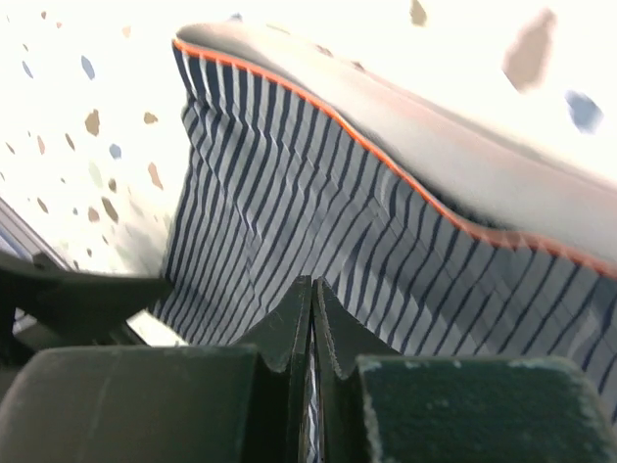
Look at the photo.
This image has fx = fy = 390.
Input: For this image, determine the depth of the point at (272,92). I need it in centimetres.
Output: Close to 16.3 cm.
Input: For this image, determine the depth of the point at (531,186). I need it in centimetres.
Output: Close to 11.9 cm.
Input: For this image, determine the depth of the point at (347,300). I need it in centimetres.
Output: Close to 18.4 cm.
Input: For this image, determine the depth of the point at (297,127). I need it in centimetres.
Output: Close to 16.3 cm.
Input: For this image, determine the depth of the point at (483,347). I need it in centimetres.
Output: Close to 14.9 cm.
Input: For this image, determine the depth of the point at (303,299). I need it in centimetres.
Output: Close to 11.4 cm.
